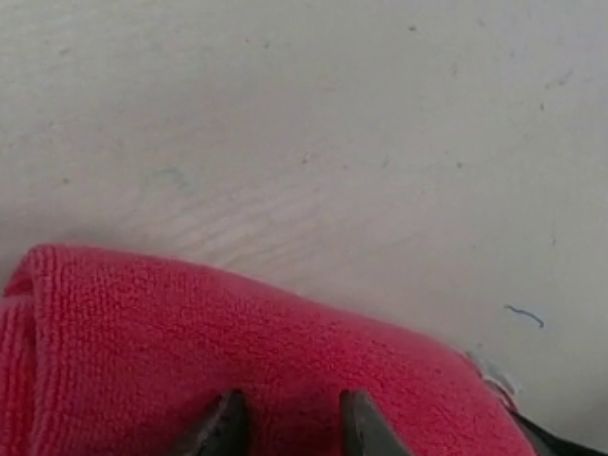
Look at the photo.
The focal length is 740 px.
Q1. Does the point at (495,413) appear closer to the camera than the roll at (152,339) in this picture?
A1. no

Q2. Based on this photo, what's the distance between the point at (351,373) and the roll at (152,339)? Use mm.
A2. It's about 42 millimetres.

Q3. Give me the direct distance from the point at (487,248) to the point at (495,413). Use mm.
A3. Somewhere around 106 millimetres.

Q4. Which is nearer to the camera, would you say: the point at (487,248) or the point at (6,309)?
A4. Pretty sure it's the point at (6,309).

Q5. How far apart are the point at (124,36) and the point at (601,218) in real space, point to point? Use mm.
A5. About 202 millimetres.

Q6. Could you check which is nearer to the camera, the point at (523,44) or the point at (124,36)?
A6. Should be the point at (124,36).

